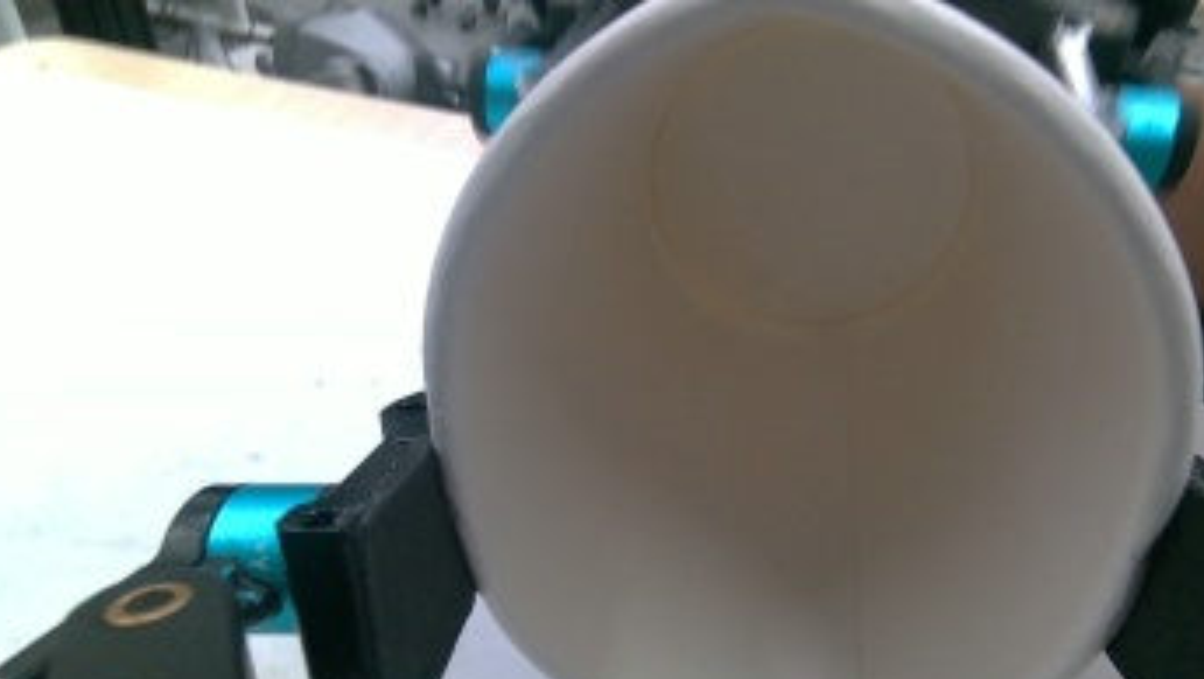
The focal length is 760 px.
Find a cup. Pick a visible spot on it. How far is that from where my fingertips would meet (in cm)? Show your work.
Where the fingertips would meet: at (758, 470), depth ~ 11.4 cm
Cup: at (806, 404), depth ~ 13.6 cm
Forward = object depth - fingertip depth = 13.6 - 11.4 = 2.2 cm
Right of the fingertips ~ 1.1 cm
Down from the fingertips ~ -1.0 cm
Total distance = sqrt(forward**2 + right**2 + down**2) = sqrt(2.2**2 + 1.1**2 + (-1.0)**2) = 2.7 cm
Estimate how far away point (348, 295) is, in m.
0.334
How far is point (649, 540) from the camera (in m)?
0.112
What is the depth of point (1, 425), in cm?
24.7
